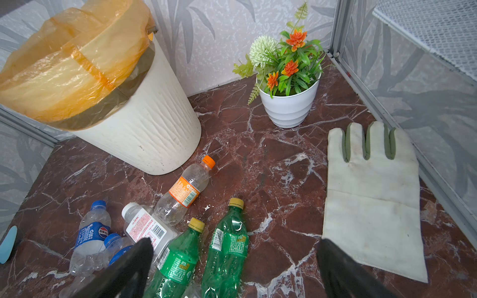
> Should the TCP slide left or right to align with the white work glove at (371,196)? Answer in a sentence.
It's right for the white work glove at (371,196).
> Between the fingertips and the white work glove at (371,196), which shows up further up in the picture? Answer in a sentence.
The white work glove at (371,196) is further up in the picture.
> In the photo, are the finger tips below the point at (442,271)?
No.
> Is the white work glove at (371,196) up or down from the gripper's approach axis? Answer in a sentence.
It's down in the gripper's frame.
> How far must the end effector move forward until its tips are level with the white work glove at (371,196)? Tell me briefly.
16cm forward.
